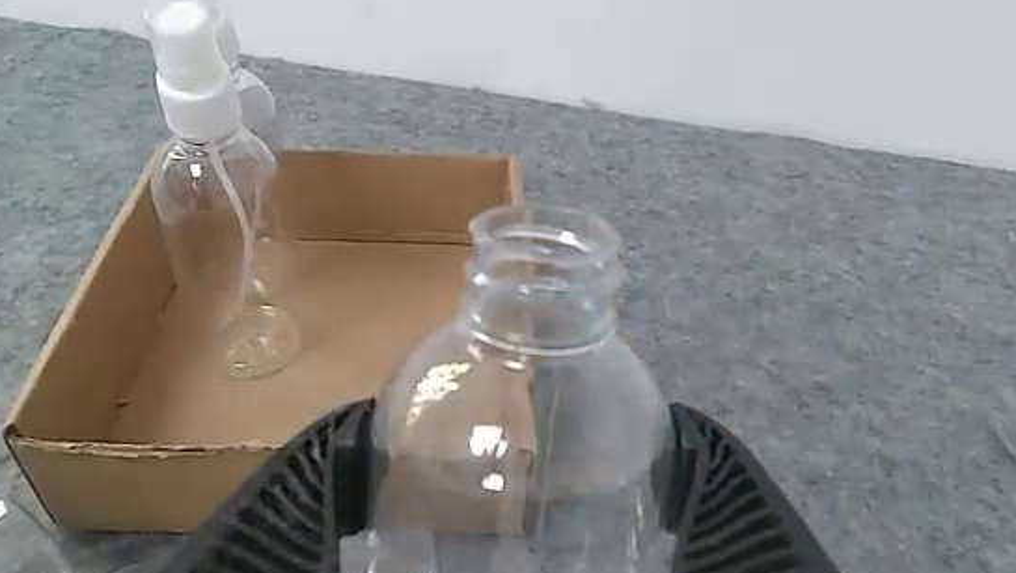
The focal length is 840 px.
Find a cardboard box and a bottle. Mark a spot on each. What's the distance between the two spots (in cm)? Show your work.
Cardboard box: pixel (129, 430), depth: about 30.5 cm
Bottle: pixel (217, 172), depth: about 27.7 cm
Gap in the image plane: about 10.0 cm
Depth gap = 30.5 - 27.7 = 2.8 cm
Straight-line distance = sqrt(gap in the image plane^2 + depth gap^2) = sqrt(10.0^2 + 2.8^2) = 10.4 cm
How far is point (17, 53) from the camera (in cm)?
51.3
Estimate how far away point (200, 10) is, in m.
0.245
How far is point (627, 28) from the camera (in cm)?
48.7
